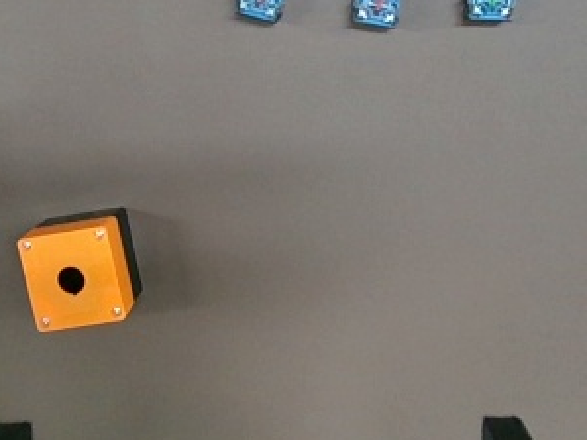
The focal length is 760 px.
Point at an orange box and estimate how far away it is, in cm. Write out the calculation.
Position in the image: (79, 262)
Edge pixels: (26, 282), (136, 260)
Size in the image = sqrt((136 - 26)**2 + (282 - 260)**2) = 112 px
Actual size ~ 8.7 cm
Distance from the camera = focal length * actual size / size in the image = 760 * 8.7 / 112 = 59.0 cm
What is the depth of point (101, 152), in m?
0.641
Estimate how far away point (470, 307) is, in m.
0.661
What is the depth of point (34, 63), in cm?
62.9
